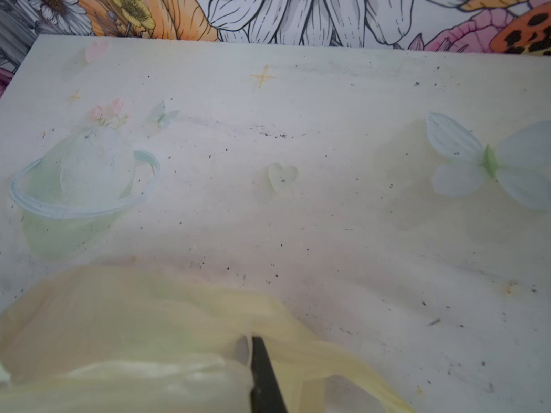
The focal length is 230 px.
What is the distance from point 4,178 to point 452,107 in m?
0.627

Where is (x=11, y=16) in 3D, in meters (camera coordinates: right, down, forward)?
(-0.522, -0.354, 0.421)

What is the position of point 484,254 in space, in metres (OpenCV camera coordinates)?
(0.172, 0.038, 0.213)

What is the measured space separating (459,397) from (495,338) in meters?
0.050

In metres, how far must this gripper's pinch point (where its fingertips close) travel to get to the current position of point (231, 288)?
0.146

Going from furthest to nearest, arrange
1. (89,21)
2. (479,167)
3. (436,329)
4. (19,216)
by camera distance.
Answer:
(89,21) → (19,216) → (479,167) → (436,329)

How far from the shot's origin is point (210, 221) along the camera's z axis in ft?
0.846

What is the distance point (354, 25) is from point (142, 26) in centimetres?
32.3

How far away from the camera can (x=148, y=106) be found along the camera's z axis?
13.00 inches

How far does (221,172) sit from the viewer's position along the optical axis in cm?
27.6

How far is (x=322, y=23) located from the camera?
0.972 feet

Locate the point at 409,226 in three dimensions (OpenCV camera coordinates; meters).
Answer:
(0.121, 0.019, 0.227)

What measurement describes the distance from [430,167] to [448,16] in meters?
0.147

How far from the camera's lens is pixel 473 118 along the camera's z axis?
252 millimetres

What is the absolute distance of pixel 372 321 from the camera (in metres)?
0.206

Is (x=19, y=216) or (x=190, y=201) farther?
(x=19, y=216)

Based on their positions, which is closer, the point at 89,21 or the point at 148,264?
the point at 148,264

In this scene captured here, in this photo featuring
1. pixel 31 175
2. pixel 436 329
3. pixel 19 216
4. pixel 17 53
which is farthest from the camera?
pixel 17 53

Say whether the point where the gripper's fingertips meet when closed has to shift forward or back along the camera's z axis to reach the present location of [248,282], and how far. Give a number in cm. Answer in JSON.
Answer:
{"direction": "forward", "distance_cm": 14.0}

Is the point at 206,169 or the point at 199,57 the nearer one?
the point at 206,169

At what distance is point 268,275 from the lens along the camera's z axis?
23.0cm

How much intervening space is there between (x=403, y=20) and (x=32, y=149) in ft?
1.812

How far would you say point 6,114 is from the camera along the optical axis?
15.24 inches

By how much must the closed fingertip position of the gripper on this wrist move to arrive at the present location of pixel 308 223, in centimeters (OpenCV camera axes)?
(4.4, -3.8, 15.0)

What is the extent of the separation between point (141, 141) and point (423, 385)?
1.293 feet

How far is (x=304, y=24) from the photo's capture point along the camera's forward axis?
30.2cm

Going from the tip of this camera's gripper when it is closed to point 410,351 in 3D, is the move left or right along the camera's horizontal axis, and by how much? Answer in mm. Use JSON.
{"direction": "right", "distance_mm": 120}
